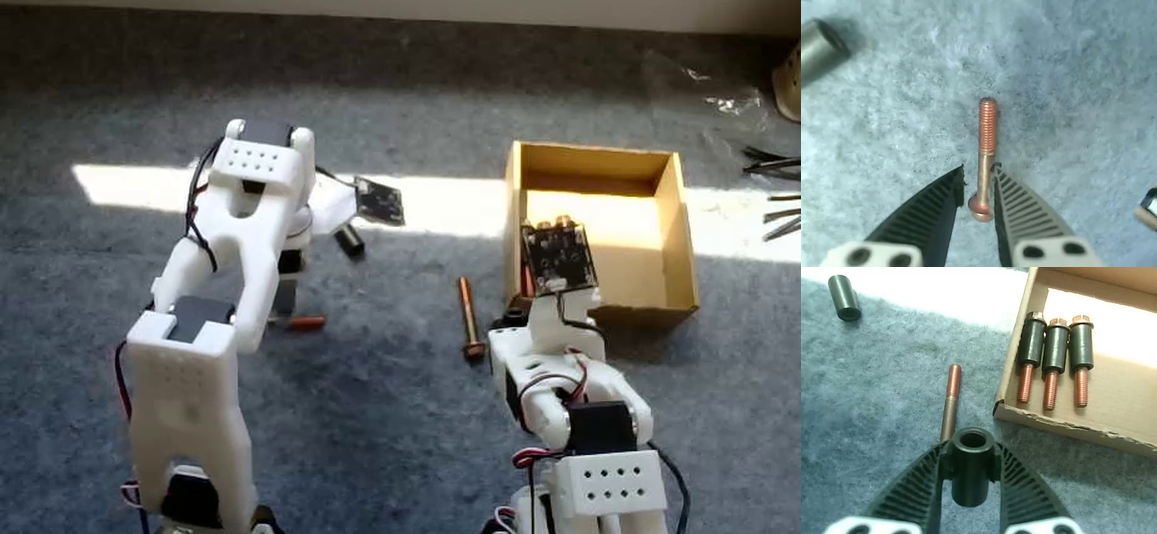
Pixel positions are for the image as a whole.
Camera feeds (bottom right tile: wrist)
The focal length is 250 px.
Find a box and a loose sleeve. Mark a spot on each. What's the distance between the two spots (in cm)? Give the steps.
Box: at (1134, 395), depth ≈ 20.8 cm
Loose sleeve: at (845, 297), depth ≈ 20.1 cm
Gap across the image ≈ 24.8 cm
Depth gap = 20.8 - 20.1 = 0.7 cm
Total distance = √(gap across the image² + depth gap²) = √(24.8² + 0.7²) = 24.8 cm
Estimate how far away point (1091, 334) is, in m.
0.206
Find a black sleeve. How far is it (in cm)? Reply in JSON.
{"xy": [969, 467], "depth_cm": 11.3}
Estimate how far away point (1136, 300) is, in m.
0.232
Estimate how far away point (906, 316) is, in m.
0.217
